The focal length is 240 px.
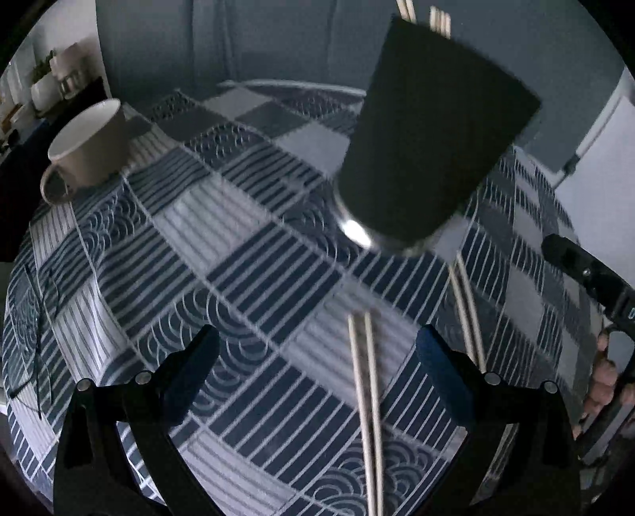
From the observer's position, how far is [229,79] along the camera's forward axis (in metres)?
0.30

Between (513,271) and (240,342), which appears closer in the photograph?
(240,342)

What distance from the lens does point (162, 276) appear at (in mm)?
156

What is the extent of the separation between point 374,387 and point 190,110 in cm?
37.8

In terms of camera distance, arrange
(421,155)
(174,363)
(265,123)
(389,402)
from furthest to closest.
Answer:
(265,123), (389,402), (421,155), (174,363)

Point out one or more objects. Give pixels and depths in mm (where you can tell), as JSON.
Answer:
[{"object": "table", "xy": [238, 246], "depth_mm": 179}, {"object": "dark metal cup", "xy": [432, 134], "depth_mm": 109}, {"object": "white mug", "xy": [85, 147]}]

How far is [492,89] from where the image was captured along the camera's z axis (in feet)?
0.23

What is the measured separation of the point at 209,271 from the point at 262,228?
5.4 cm

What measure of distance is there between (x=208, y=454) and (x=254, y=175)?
231mm

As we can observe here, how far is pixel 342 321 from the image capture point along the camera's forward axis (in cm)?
16.6

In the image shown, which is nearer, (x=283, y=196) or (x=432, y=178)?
(x=432, y=178)

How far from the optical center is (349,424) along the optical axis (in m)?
0.13

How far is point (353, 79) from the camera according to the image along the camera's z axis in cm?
32.2

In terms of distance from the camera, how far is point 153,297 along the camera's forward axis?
147 millimetres

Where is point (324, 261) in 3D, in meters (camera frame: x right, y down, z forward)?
(0.006, 0.002, 0.185)

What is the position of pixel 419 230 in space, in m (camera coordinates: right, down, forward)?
(0.080, -0.022, 0.179)

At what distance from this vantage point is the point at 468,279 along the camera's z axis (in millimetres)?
202

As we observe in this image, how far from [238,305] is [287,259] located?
50 millimetres
